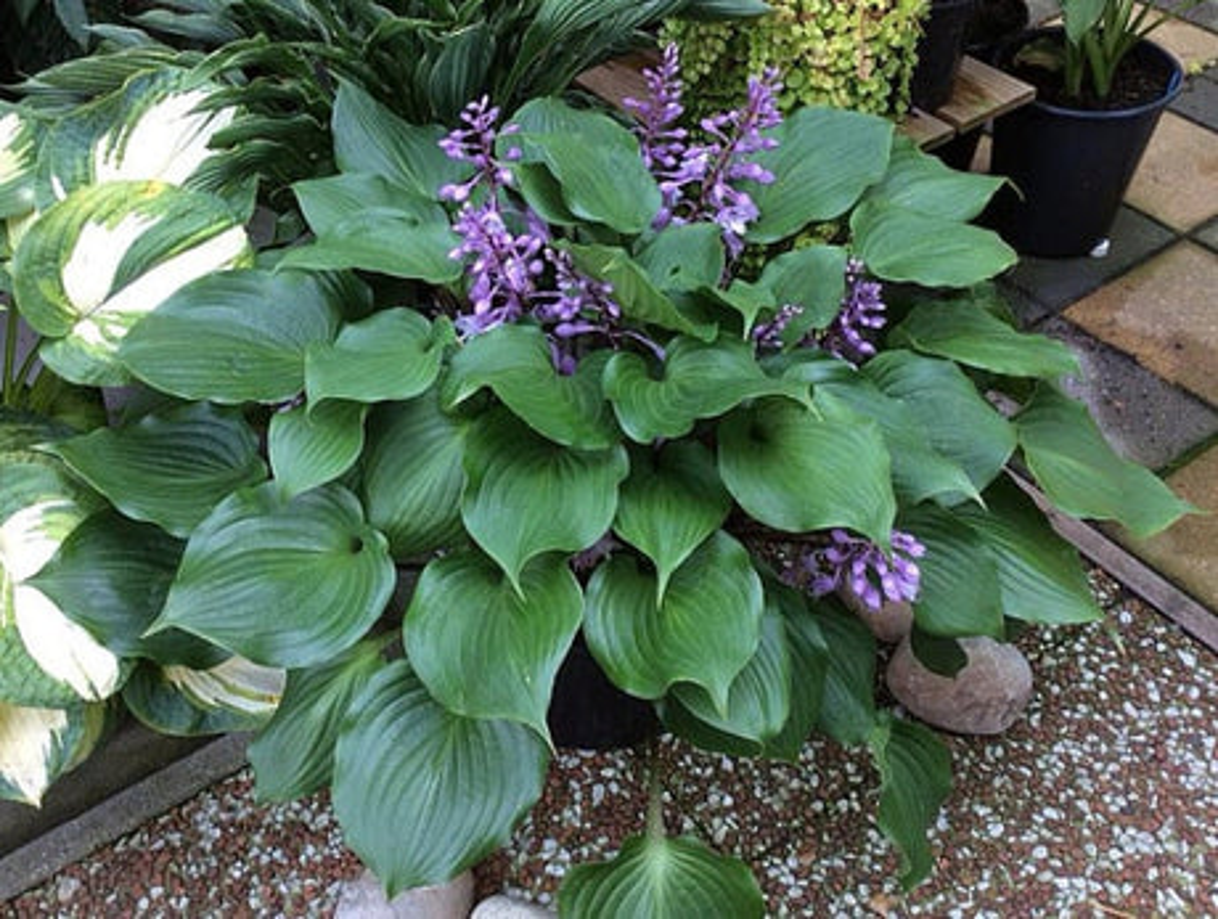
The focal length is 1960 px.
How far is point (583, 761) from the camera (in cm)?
186.8
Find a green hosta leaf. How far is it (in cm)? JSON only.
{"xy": [281, 576], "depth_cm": 152.9}
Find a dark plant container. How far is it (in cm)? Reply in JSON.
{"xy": [1071, 165], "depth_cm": 238.3}
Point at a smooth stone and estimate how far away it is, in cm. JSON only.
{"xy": [967, 689], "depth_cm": 187.0}
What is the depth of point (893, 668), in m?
1.927
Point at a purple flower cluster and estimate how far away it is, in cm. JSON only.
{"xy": [517, 250], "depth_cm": 161.2}
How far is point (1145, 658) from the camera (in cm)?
198.1
